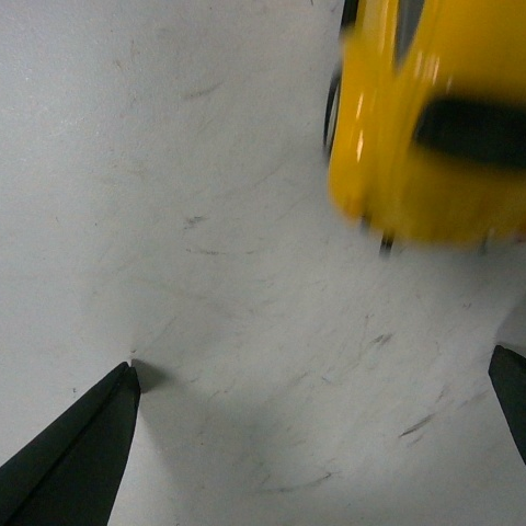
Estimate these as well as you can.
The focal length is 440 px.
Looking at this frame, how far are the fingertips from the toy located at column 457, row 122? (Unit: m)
0.062 m
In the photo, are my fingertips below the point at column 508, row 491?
no
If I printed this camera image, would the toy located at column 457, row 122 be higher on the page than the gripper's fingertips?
yes
